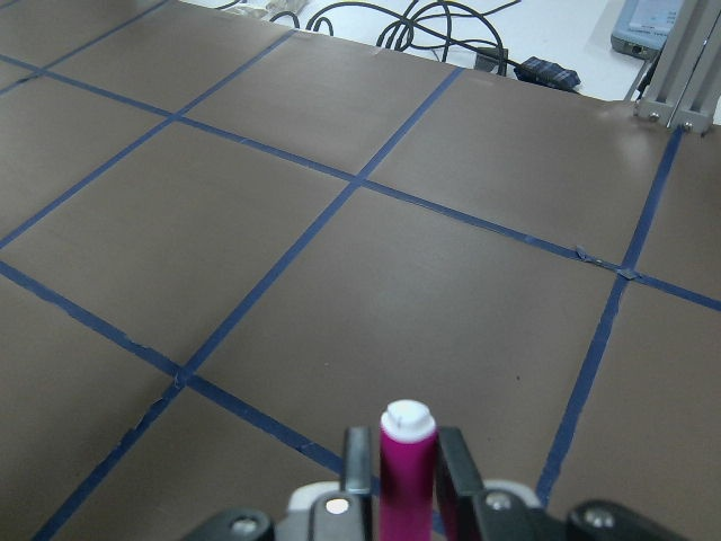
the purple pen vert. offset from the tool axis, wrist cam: 0.017 metres up
